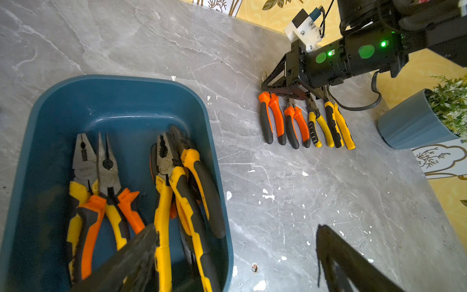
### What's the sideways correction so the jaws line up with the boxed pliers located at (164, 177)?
84 millimetres to the left.

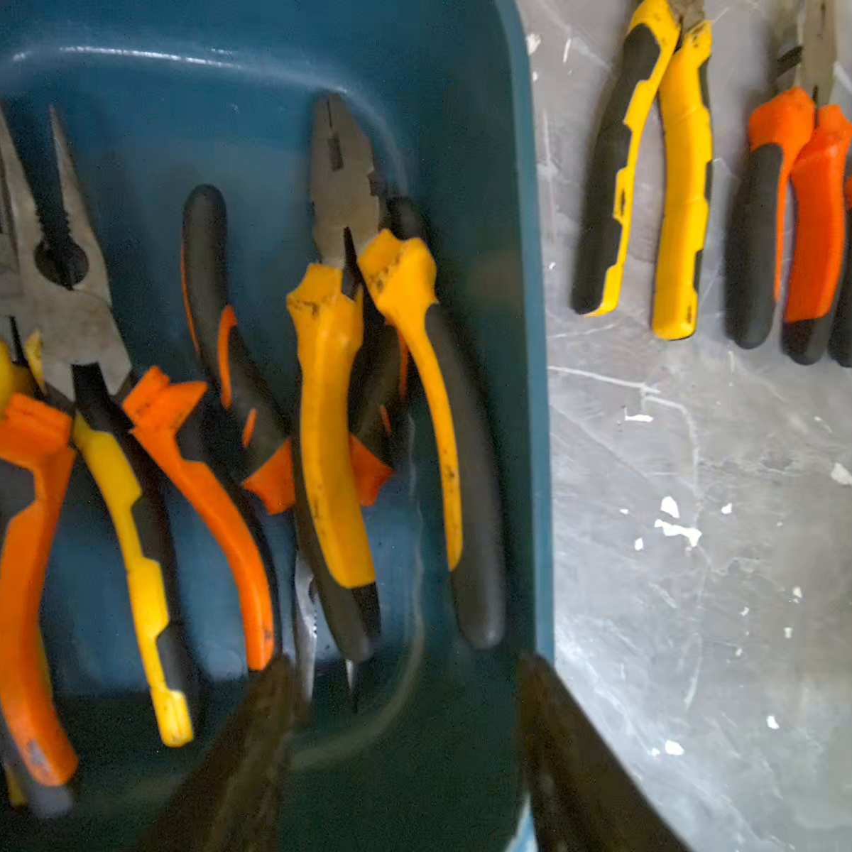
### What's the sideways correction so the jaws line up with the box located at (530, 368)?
31 millimetres to the right.

